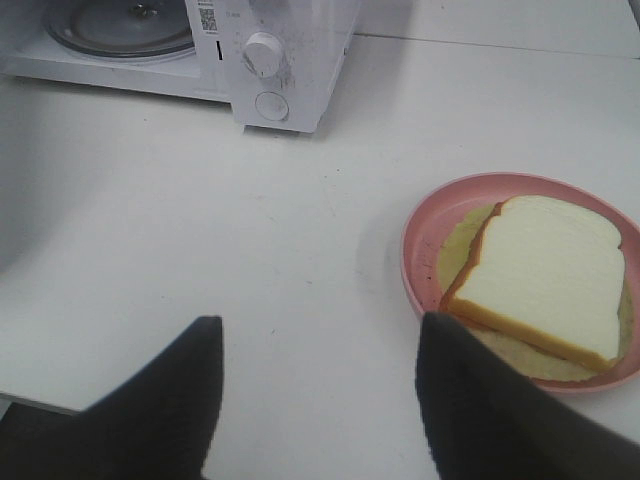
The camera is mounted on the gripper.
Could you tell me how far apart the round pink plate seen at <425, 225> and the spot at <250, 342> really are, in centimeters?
18.5 cm
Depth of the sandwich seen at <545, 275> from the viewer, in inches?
14.5 in
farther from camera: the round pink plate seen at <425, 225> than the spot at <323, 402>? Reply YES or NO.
YES
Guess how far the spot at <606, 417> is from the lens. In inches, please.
13.8 in
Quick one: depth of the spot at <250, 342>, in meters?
0.393 m
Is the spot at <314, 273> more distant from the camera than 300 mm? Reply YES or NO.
YES
